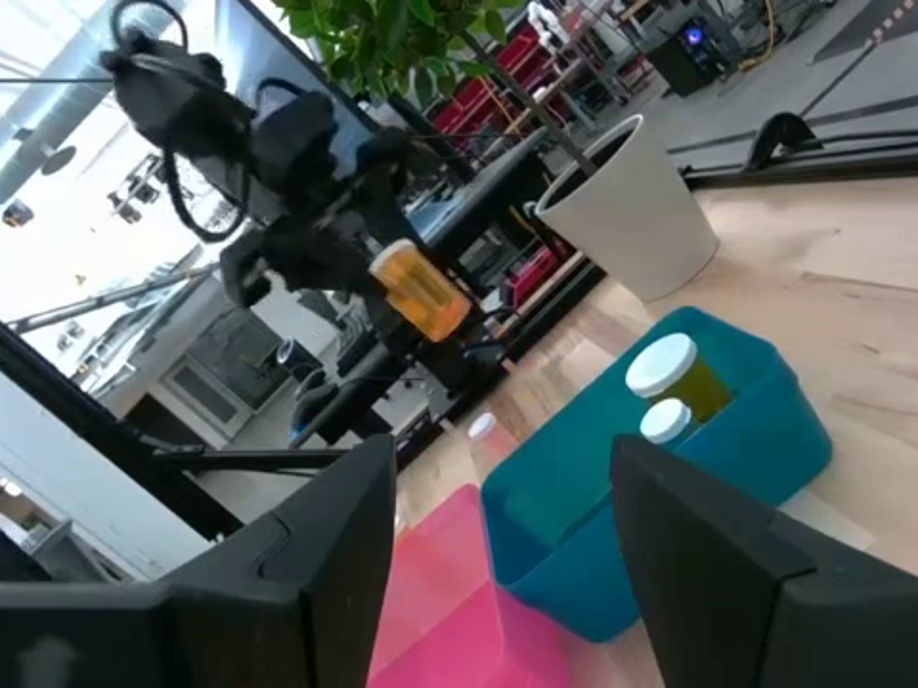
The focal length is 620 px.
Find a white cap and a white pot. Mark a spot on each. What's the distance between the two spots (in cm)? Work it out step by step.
White cap: at (660, 364), depth: about 36.6 cm
White pot: at (632, 218), depth: about 56.1 cm
Difference across the image: about 13.4 cm
Depth difference = 56.1 - 36.6 = 19.5 cm
Straight-line distance = sqrt(difference across the image^2 + depth difference^2) = sqrt(13.4^2 + 19.5^2) = 23.7 cm
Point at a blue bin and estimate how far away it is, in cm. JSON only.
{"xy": [764, 448], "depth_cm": 30.2}
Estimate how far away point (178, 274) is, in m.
4.14
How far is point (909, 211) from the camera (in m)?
0.41
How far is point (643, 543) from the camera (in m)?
0.09
